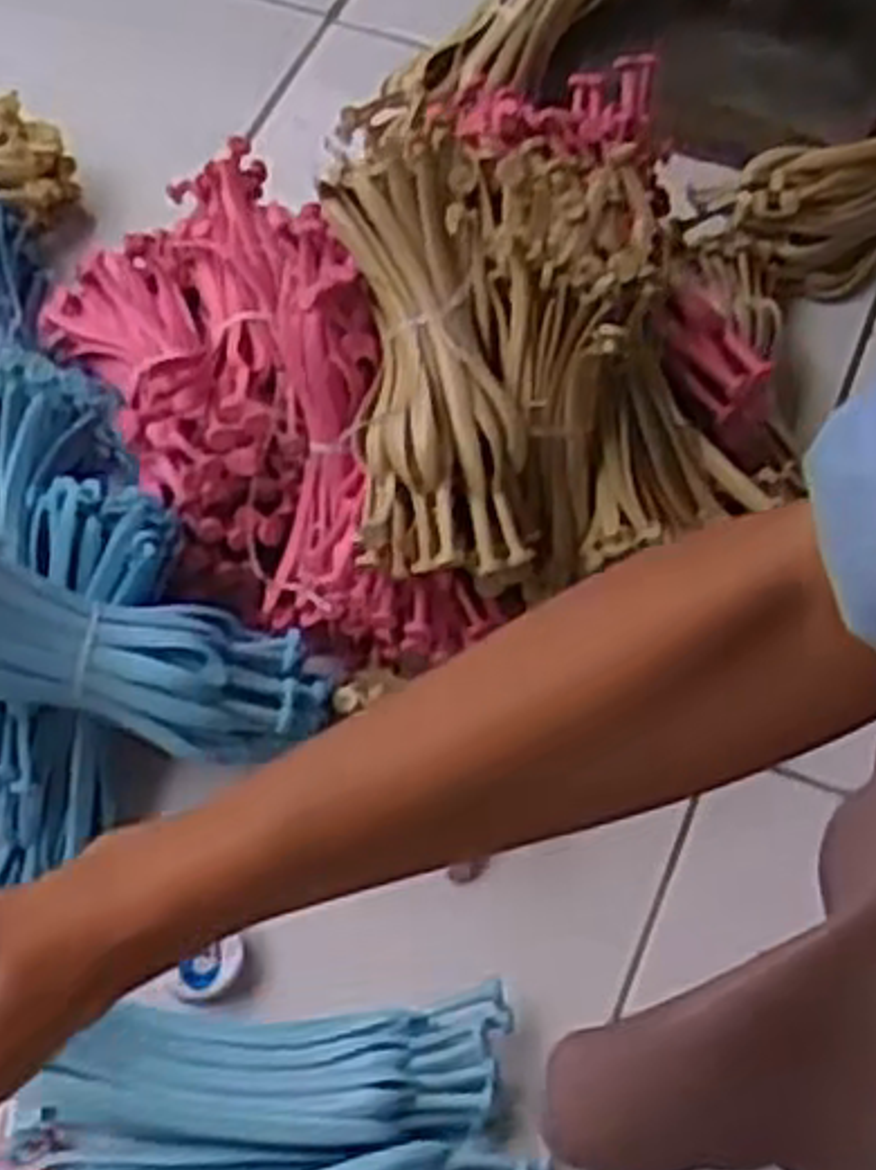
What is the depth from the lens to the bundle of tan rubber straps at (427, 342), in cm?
68.7
